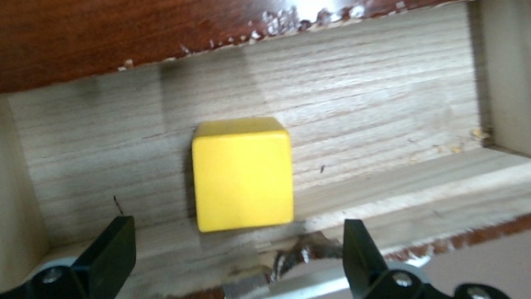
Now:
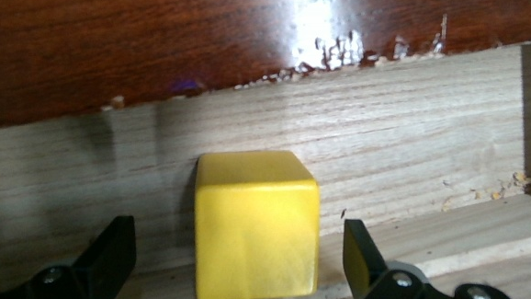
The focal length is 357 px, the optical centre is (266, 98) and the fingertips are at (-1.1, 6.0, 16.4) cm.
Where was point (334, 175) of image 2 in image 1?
[312, 136]
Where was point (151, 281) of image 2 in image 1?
[165, 227]
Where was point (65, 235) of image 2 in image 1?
[95, 193]
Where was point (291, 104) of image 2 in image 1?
[272, 78]
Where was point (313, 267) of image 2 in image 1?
[289, 200]
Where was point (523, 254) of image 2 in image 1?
[470, 190]
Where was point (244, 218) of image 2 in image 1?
[231, 161]
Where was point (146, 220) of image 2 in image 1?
[158, 178]
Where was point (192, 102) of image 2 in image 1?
[190, 79]
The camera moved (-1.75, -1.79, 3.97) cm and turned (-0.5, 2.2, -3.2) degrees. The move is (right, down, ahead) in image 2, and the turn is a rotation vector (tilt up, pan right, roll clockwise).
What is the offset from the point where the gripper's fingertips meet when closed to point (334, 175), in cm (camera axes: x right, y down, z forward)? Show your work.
In image 1: (312, 136)
Lens distortion: small
Without the rotation = (312, 136) rotated by (0.5, -2.2, 3.2) degrees = (296, 135)
Disparity in y = 135 - 175 = -40 px
Pixels from centre = 135 - 98 = 37 px
Depth = (focal length * move down - pixels from centre * move ahead) / disparity = (357 * (-1.79) - 37 * 3.97) / (-40) = (-639.03 - 146.89) / (-40) = -785.92 / (-40) = 19.6 cm
Right of the camera = (x - centre x) * depth / focal length = (334 - 266) * 19.6 / 357 = 3.7 cm
Down from the camera = (y - centre y) * depth / focal length = (175 - 98) * 19.6 / 357 = 4.2 cm
From the fingertips = (right, down, depth) - fingertips = (3.7, 4.2, 19.6) - (-1.1, 6.0, 16.4) = (4.8, -1.8, 3.2) cm
If I closed now, would that point be between the fingertips? no
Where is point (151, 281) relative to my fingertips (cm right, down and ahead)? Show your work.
In image 1: (165, 227)
Lens distortion: small
Without the rotation = (165, 227) rotated by (0.5, -2.2, 3.2) degrees = (143, 219)
Disparity in y = 219 - 281 = -62 px
Pixels from centre = 219 - 98 = 121 px
Depth = (focal length * move down - pixels from centre * move ahead) / disparity = (357 * (-1.79) - 121 * 3.97) / (-62) = (-639.03 - 480.37) / (-62) = -1119.4 / (-62) = 18.1 cm
Right of the camera = (x - centre x) * depth / focal length = (151 - 266) * 18.1 / 357 = -5.8 cm
Down from the camera = (y - centre y) * depth / focal length = (281 - 98) * 18.1 / 357 = 9.3 cm
From the fingertips = (right, down, depth) - fingertips = (-5.8, 9.3, 18.1) - (-1.1, 6.0, 16.4) = (-4.7, 3.3, 1.7) cm
If I closed now, would that point be between the fingertips? no
